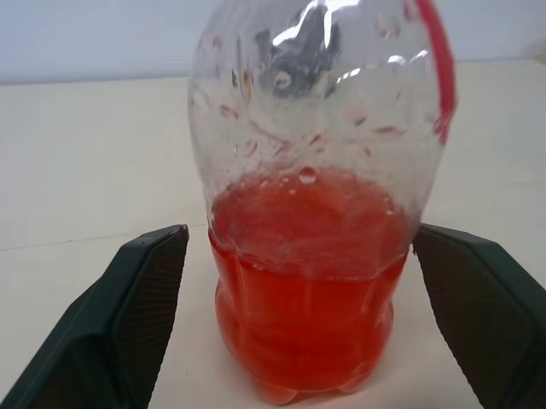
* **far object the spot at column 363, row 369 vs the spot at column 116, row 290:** the spot at column 363, row 369
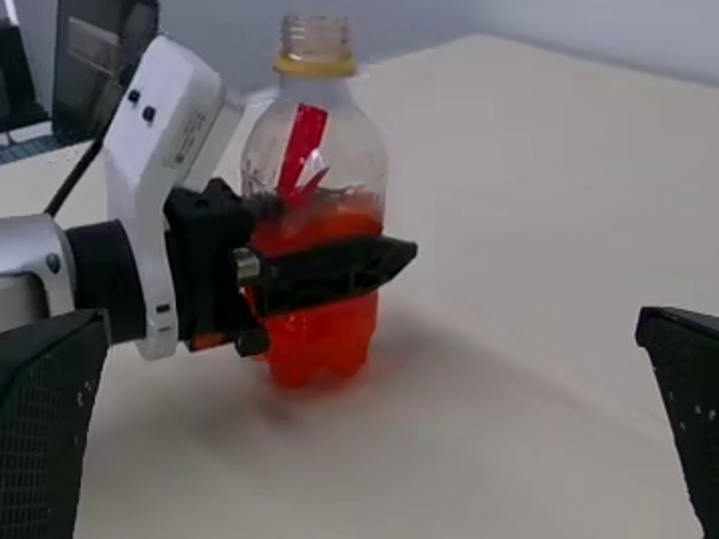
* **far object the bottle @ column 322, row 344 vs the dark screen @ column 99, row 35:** the dark screen
